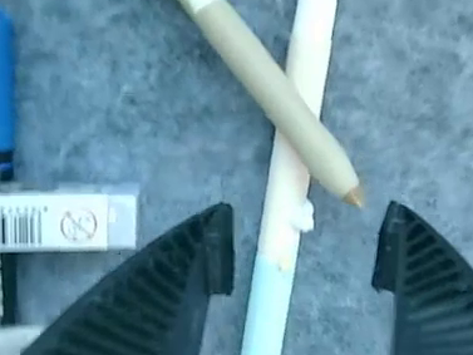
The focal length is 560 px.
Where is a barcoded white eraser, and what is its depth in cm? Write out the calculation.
Location: (83, 220)
Endpoints: (23, 191), (23, 251)
Apparent span = 251 − 191 = 60 px
Actual span ≈ 1.7 cm
Depth = focal length × actual span ÷ apparent span = 560 × 1.7 ÷ 60 = 15.9 cm
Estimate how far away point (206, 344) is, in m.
0.180
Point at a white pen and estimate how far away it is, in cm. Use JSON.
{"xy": [287, 207], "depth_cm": 16.7}
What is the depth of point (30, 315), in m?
0.185
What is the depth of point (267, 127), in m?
0.172
